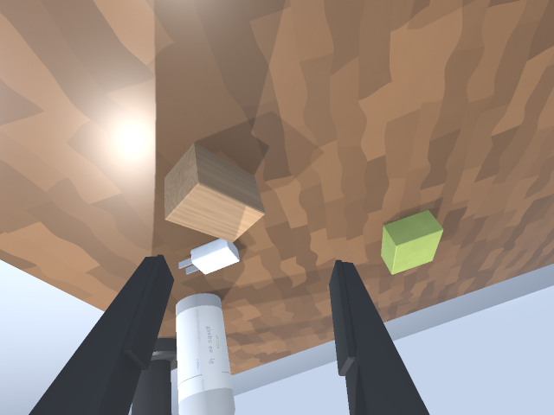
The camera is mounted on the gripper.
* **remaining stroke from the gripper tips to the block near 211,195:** 0.07m
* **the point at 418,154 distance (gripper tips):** 0.21m
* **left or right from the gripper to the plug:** Left
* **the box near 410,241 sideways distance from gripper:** Right: 0.15m
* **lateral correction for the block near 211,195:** Left: 0.03m
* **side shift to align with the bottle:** Left: 0.06m
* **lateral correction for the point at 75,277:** Left: 0.17m
